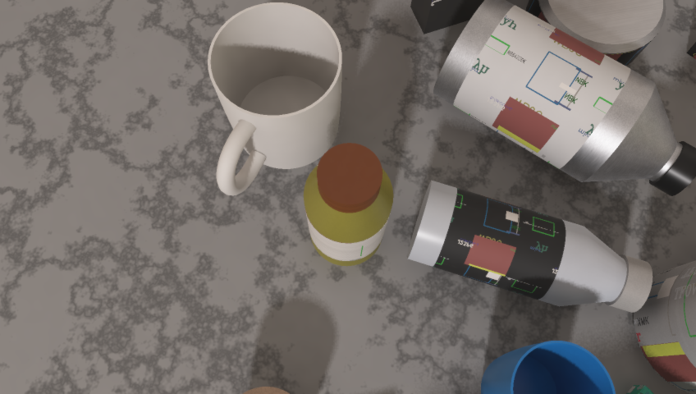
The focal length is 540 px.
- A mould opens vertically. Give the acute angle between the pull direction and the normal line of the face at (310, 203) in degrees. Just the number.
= 63
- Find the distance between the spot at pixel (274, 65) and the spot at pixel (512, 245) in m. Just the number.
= 0.189
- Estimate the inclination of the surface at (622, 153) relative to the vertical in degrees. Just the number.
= 32
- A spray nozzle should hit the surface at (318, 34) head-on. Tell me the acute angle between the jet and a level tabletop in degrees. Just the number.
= 0
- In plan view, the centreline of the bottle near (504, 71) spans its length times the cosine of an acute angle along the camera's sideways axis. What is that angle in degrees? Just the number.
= 35
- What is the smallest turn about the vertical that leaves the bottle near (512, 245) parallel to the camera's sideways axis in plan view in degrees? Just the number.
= 18
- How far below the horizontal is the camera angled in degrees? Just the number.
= 71
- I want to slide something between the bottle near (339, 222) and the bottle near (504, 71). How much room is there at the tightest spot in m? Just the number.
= 0.076
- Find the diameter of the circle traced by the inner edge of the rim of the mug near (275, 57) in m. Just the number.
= 0.069
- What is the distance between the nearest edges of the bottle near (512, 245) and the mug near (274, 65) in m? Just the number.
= 0.068
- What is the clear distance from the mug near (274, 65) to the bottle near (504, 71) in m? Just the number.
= 0.058
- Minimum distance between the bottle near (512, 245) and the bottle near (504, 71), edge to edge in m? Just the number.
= 0.028
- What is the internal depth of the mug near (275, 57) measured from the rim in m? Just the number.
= 0.072
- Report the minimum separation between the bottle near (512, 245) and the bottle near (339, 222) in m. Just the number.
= 0.017
